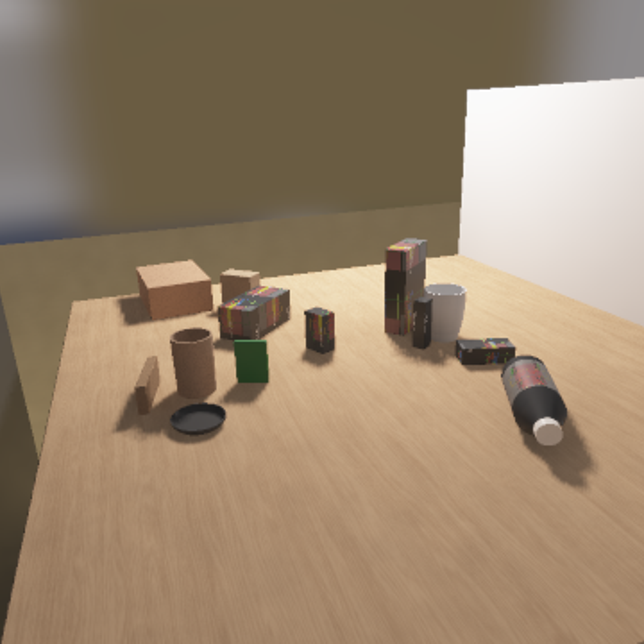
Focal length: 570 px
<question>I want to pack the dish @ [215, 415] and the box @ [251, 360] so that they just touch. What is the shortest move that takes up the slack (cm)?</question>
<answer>8.9</answer>
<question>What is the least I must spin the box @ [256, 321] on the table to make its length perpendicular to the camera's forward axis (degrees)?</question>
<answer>63</answer>
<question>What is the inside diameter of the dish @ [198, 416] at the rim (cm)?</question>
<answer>7.3</answer>
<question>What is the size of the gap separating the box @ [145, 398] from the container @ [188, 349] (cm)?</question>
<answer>3.1</answer>
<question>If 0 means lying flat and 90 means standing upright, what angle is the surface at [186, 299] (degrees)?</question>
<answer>90</answer>
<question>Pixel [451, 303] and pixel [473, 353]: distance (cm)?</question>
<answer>10.5</answer>
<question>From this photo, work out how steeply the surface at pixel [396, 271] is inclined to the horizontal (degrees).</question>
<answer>90</answer>
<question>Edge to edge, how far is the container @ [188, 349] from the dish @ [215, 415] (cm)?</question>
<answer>3.7</answer>
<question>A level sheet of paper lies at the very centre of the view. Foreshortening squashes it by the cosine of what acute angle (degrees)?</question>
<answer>70</answer>
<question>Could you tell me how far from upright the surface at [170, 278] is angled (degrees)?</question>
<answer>88</answer>
